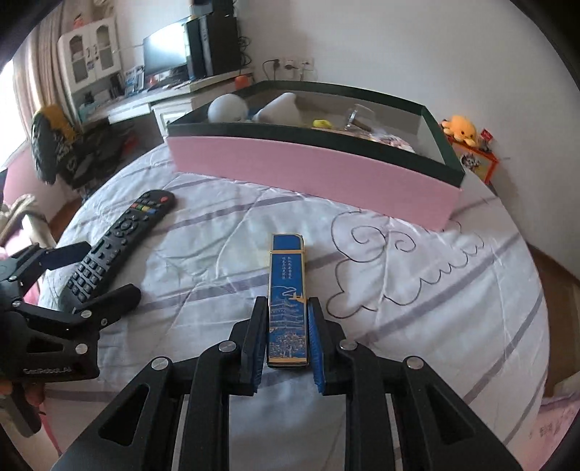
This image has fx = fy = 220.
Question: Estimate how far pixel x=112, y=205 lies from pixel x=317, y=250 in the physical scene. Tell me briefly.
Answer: Best guess: 21.8 cm.

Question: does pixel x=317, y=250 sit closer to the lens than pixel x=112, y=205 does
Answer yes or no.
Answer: yes

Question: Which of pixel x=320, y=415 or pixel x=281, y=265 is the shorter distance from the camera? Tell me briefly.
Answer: Should be pixel x=320, y=415.

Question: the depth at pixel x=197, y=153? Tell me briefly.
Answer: Approximately 19.4 cm.

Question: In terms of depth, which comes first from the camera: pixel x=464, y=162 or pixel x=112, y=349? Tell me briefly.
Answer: That's pixel x=112, y=349.

